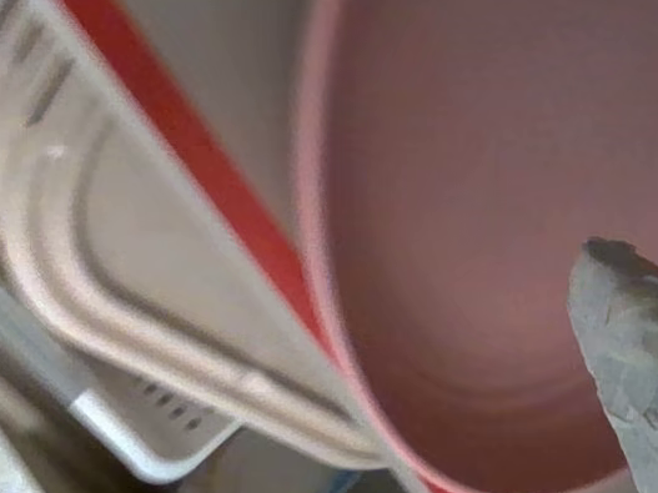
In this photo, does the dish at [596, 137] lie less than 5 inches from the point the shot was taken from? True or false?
False
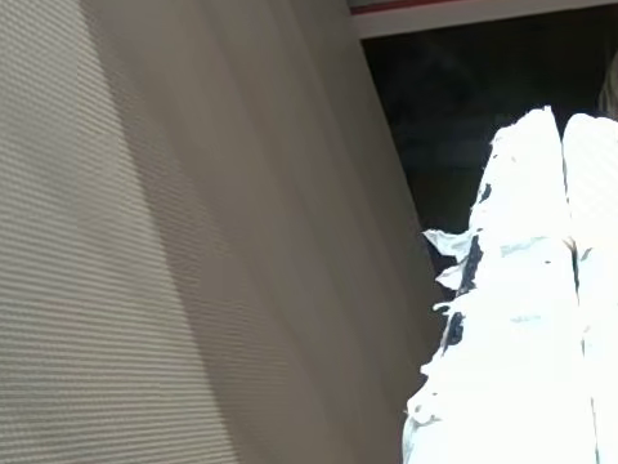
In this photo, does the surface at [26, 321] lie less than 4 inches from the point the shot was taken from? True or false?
False
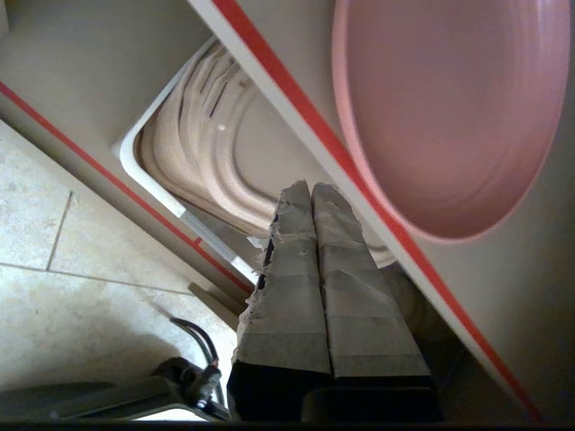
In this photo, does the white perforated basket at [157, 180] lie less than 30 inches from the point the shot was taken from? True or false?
True
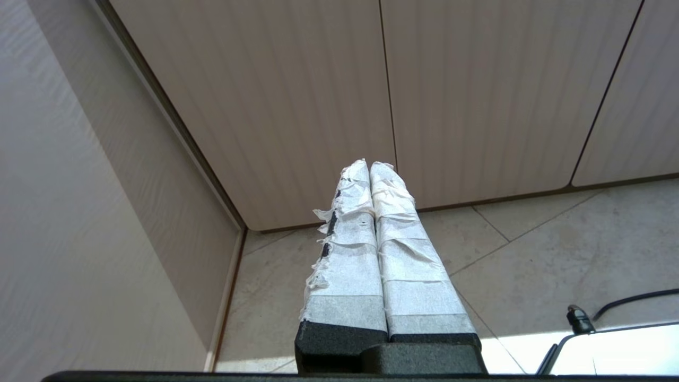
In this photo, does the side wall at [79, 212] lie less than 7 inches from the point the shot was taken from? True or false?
False
